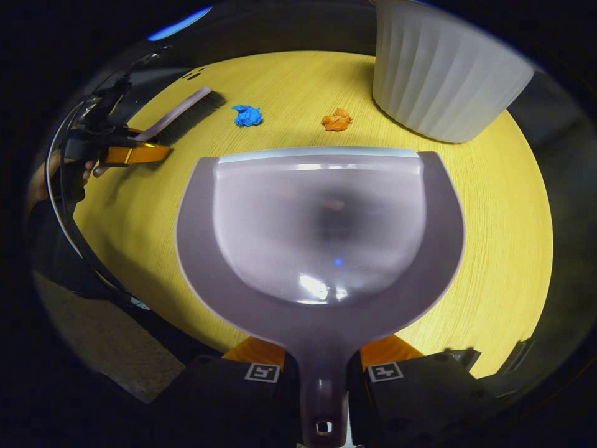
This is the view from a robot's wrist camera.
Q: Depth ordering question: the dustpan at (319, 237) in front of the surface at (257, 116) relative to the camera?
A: yep
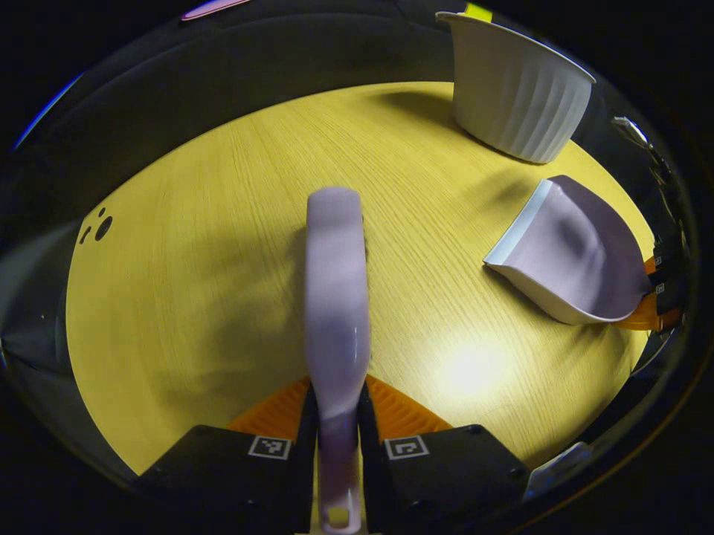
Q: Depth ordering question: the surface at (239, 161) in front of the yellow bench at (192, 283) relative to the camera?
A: nope
